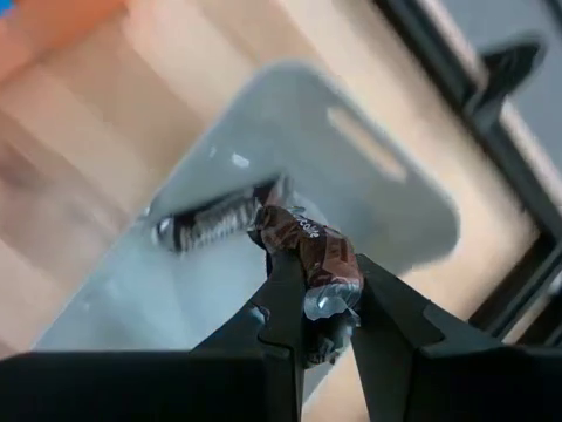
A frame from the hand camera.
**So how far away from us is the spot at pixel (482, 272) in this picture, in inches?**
Roughly 11.8 in.

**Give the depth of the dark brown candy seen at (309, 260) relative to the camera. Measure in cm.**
Roughly 9.3 cm.

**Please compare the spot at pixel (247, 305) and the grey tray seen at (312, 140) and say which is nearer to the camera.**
The spot at pixel (247, 305).

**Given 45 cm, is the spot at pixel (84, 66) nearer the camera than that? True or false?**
True.

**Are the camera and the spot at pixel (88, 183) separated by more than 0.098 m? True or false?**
True.

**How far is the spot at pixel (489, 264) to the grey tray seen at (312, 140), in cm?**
Roughly 18.4 cm.

